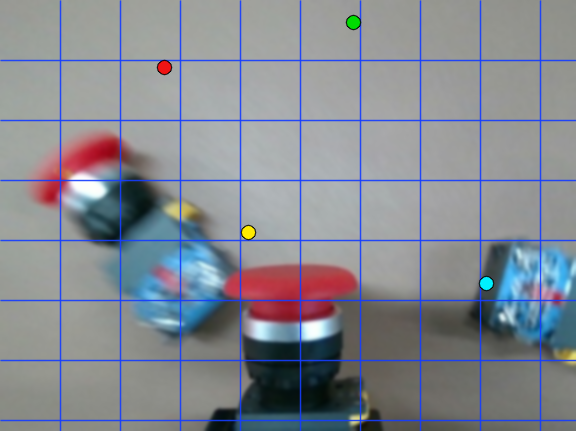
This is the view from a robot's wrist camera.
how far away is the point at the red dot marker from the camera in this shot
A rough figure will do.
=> 22 centimetres
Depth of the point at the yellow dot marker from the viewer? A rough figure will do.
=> 21 centimetres
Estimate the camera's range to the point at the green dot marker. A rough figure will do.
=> 21 centimetres
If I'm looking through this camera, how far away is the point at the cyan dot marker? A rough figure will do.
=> 19 centimetres
